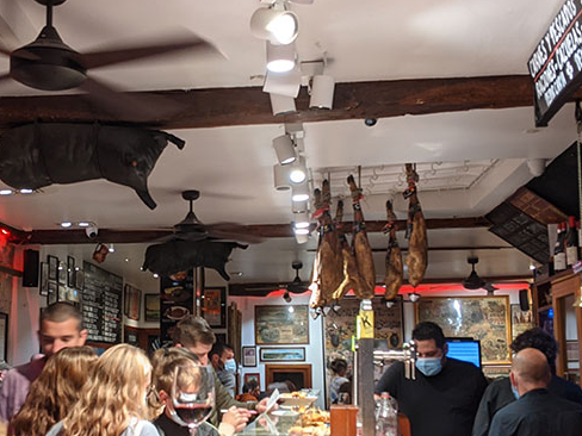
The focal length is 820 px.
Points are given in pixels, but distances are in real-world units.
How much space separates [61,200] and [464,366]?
16.1 ft

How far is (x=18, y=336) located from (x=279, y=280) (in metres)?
6.08

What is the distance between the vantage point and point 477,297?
49.2ft

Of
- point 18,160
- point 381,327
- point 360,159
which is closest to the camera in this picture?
point 18,160

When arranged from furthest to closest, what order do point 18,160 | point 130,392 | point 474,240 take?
point 474,240, point 18,160, point 130,392

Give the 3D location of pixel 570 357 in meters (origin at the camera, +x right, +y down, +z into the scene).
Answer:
(2.44, 1.24, 7.37)

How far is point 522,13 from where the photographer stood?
442 cm

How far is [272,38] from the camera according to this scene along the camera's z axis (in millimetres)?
3526

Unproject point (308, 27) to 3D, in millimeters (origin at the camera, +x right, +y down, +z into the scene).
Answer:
(84, -1016, 4472)

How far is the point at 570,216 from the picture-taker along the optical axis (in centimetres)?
781

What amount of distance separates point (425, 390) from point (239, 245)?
4.21m

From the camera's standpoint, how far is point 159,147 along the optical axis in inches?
214

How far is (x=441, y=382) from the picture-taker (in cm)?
564

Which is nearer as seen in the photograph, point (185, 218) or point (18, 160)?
point (18, 160)

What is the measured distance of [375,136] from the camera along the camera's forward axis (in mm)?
6641

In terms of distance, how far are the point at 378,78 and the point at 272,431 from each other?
2354 mm

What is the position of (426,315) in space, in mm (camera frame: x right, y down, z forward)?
(2434, 1778, 15058)

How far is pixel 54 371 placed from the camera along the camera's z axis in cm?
302

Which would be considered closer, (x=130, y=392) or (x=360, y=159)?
(x=130, y=392)

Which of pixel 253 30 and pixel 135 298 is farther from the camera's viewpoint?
pixel 135 298

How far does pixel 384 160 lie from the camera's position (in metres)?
7.48

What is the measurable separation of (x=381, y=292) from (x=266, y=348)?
8.06 feet

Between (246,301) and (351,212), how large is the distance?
539cm
